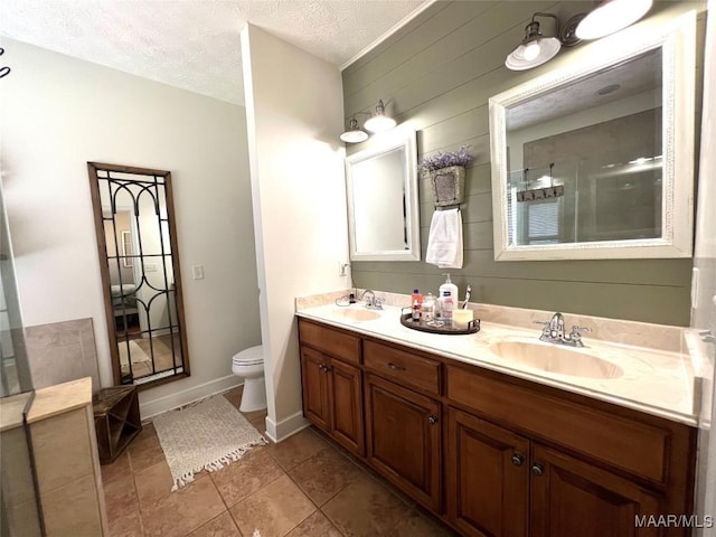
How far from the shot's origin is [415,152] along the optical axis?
71.6 inches

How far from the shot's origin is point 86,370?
201 cm

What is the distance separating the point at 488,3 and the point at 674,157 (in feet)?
3.64

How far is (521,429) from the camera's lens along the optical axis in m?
0.99

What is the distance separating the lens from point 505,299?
1497 mm

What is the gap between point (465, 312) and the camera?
1410 mm

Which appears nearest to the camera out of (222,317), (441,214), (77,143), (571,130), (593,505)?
(593,505)

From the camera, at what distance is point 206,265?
257 centimetres

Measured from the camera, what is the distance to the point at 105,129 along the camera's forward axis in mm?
2080

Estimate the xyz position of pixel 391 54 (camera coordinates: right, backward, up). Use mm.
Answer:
(219, -1901, 1421)

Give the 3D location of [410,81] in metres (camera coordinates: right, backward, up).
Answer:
(0.33, -1.82, 1.19)

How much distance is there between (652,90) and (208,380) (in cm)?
335

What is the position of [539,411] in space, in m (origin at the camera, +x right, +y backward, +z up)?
(0.59, -0.94, -0.47)

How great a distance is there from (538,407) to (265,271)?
5.16 ft

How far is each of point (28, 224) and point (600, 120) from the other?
3.15m

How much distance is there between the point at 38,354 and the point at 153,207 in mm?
1216

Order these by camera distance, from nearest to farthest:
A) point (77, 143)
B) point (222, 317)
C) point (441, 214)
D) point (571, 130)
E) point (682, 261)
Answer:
1. point (682, 261)
2. point (571, 130)
3. point (441, 214)
4. point (77, 143)
5. point (222, 317)

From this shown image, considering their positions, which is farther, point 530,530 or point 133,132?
point 133,132

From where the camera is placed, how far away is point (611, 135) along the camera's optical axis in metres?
1.15

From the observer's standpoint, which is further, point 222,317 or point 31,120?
point 222,317

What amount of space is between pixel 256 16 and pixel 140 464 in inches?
111

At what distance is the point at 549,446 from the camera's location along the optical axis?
0.93 metres

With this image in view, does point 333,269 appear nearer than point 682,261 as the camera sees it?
No
